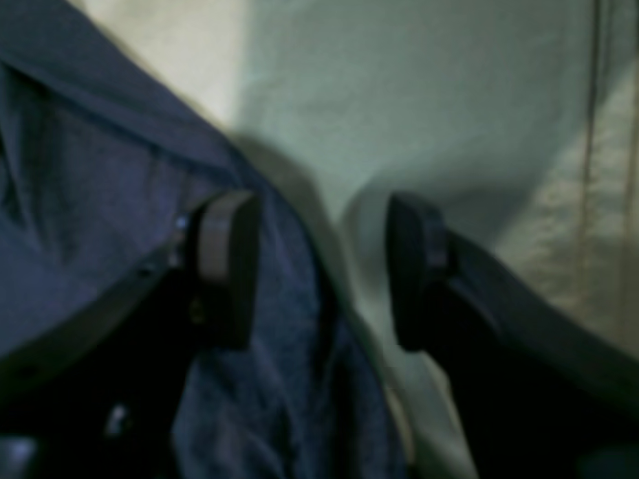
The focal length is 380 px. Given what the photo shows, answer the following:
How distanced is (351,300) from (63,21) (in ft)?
0.643

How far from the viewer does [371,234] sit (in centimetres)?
14.2

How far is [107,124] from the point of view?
0.545 ft

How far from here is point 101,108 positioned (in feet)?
0.545

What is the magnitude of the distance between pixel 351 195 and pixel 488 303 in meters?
0.084

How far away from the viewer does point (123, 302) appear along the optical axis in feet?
0.227

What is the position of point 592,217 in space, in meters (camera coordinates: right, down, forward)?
(0.090, -0.007, 0.124)

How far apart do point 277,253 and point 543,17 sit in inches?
5.10

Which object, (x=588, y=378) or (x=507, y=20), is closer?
(x=588, y=378)

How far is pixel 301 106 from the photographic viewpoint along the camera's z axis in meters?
0.155

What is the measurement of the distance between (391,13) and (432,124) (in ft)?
0.163

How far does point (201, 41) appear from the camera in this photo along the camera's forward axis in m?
0.171

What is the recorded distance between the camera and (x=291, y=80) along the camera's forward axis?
157 millimetres

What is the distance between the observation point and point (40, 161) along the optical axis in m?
0.172

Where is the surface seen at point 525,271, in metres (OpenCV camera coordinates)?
(0.070, 0.011, 0.128)

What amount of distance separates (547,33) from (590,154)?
0.153 feet

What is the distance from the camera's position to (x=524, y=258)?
0.421 feet

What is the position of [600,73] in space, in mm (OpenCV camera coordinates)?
(96, -56, 128)

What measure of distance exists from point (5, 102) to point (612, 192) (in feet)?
0.838

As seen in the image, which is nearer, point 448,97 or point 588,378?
point 588,378
